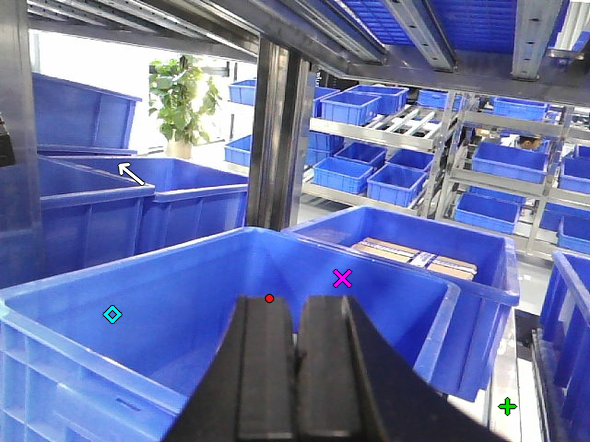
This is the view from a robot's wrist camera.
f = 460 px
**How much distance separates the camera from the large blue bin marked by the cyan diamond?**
45.0 cm

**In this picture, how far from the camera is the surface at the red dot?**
11.4 cm

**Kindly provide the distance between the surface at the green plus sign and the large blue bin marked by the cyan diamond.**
51.6 cm

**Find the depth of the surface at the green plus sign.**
61.6 cm

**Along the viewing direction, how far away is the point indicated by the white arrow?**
109.5 cm

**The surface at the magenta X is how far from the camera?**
64.0 cm

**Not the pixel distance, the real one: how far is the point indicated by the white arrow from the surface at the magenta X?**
69.2 cm

